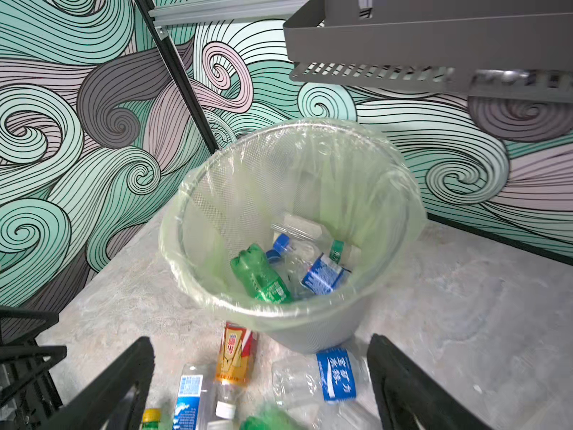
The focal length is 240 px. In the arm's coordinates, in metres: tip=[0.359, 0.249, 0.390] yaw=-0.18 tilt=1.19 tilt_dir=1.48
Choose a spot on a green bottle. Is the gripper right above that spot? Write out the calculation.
Green bottle: pixel (264, 285)
Where the gripper would land: (314, 413)
Error right in the image ≈ -0.047 m
Error up in the image ≈ 0.144 m
Image right, in the arm's axes = (cos(yaw), sin(yaw)) = (cos(-0.18), sin(-0.18)) = (0.984, -0.179)
Image up, in the arm's axes = (-sin(yaw), cos(yaw)) = (0.179, 0.984)
Move = error right × image right + error up × image up = -0.047 × (0.984, -0.179) + 0.144 × (0.179, 0.984) = (-0.020, 0.150) m
New position = tip + move = (0.359, 0.249) + (-0.020, 0.150) = (0.339, 0.399) m
Distance to move = √((-0.020)² + 0.150²) = 0.151 m
Lined up (within 0.02 m)? 0.151 ≥ 0.02, so no
